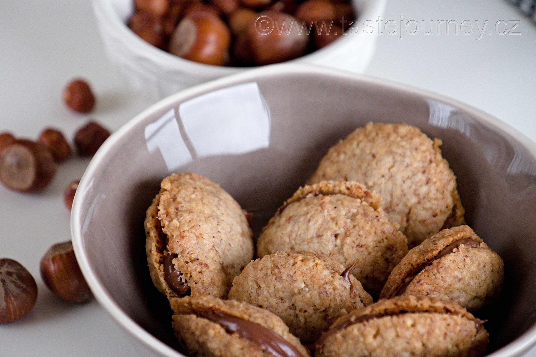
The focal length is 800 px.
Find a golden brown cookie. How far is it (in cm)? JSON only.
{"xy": [398, 176], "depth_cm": 23.9}
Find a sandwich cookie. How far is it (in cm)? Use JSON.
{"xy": [338, 231], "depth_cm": 22.4}
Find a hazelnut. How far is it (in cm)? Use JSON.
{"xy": [276, 38], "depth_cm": 28.3}
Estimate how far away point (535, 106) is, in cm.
32.8
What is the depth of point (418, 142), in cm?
24.2
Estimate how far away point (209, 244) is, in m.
0.221
